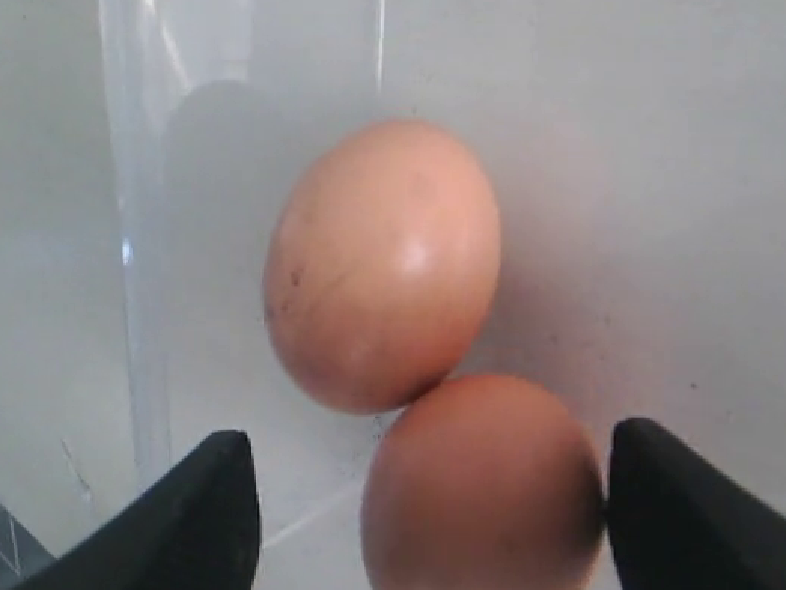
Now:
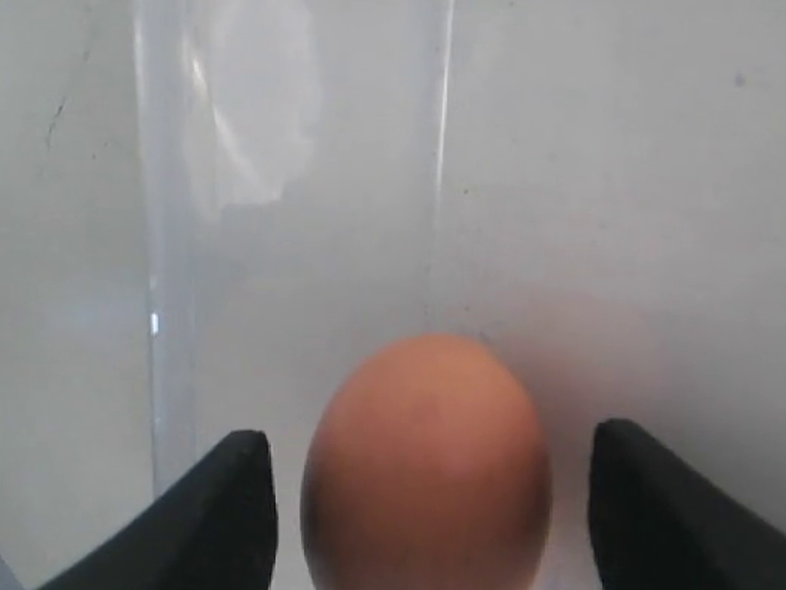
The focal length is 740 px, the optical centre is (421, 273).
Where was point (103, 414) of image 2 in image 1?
[54, 289]
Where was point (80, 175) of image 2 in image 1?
[12, 40]
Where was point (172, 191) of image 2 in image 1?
[112, 42]
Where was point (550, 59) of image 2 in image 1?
out of view
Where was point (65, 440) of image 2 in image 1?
[15, 323]
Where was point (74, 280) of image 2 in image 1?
[13, 154]
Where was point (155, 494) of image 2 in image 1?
[114, 359]
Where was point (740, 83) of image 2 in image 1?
out of view
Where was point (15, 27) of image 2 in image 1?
out of view
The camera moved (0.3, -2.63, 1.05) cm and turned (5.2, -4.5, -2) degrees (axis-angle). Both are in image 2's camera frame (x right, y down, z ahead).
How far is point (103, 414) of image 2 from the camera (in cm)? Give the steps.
Same point in image 1: (54, 289)
Lens distortion: small
With the camera's turn undone = (54, 289) rotated by (-5.2, 4.5, 2) degrees = (121, 343)
Parallax in y = 343 - 414 = -71 px
Pixels from centre = 343 - 273 = 70 px
Depth = (focal length * move down - pixels from centre * move ahead) / parallax = (740 * (-2.63) - 70 * 1.05) / (-71) = (-1946.2 - 73.5) / (-71) = -2019.7 / (-71) = 28.4 cm
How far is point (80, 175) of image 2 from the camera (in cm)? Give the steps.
Same point in image 1: (12, 40)
Lens distortion: small
With the camera's turn undone = (12, 40) rotated by (-5.2, 4.5, 2) degrees = (100, 107)
Parallax in y = 107 - 175 = -68 px
Pixels from centre = 107 - 273 = -166 px
Depth = (focal length * move down - pixels from centre * move ahead) / parallax = (740 * (-2.63) - (-166) * 1.05) / (-68) = (-1946.2 - (-174.3)) / (-68) = -1771.9 / (-68) = 26.1 cm
